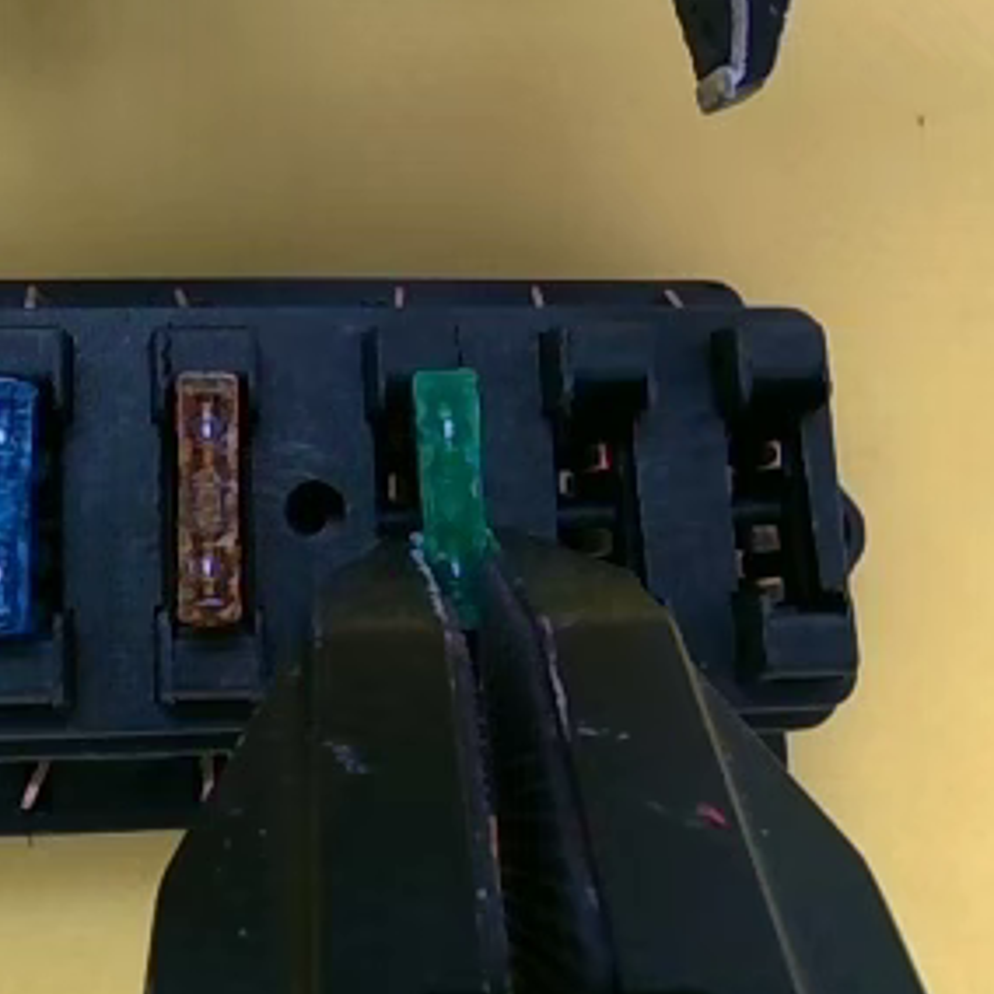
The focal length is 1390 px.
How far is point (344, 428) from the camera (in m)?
0.113
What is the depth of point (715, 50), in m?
0.096
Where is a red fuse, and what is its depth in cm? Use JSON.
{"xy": [211, 572], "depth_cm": 10.7}
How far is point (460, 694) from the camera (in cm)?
7.4
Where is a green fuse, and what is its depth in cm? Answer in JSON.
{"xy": [446, 397], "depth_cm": 10.9}
